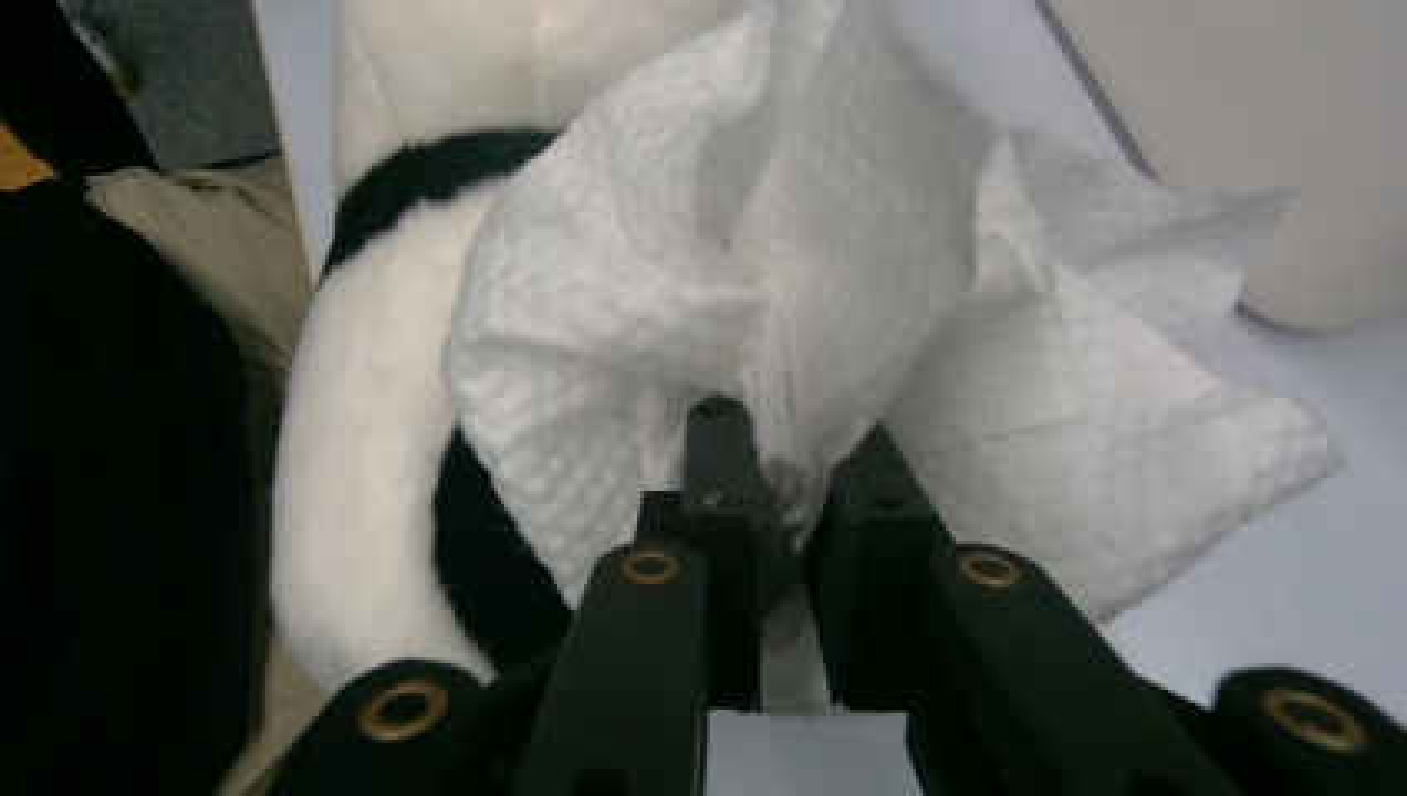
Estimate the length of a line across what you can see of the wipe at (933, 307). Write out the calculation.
Real size: about 12.7 cm
Opposite edges: (461, 293), (1223, 317)
Size in pixels = sqrt((1223 - 461)^2 + (317 - 293)^2) = 762 px
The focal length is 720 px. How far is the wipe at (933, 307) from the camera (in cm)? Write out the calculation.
Depth = focal length * real size / size in pixels = 720 * 12.7 / 762 = 12.0 cm
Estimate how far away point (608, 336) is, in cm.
9.8
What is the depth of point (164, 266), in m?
0.36
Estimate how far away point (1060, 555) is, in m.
0.10
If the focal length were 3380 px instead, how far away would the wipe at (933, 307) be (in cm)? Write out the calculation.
Depth = focal length * real size / size in pixels = 3380 * 12.7 / 762 = 56.3 cm
